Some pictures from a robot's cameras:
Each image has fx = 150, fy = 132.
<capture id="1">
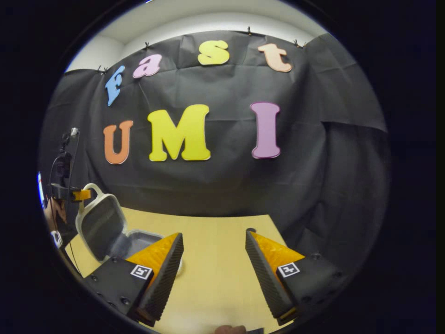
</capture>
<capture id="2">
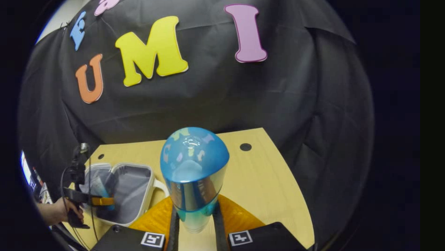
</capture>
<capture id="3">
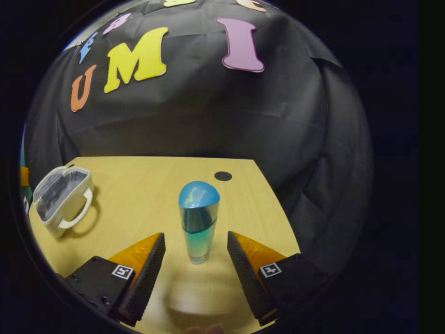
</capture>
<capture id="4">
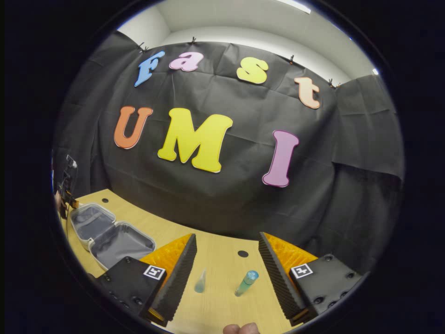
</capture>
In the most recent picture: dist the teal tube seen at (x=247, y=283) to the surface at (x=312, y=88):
1.161 meters
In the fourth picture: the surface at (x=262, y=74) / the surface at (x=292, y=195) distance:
0.817 meters
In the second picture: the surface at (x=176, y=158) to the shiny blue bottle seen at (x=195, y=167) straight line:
0.011 meters
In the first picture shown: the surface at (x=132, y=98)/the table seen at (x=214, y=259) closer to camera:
the table seen at (x=214, y=259)
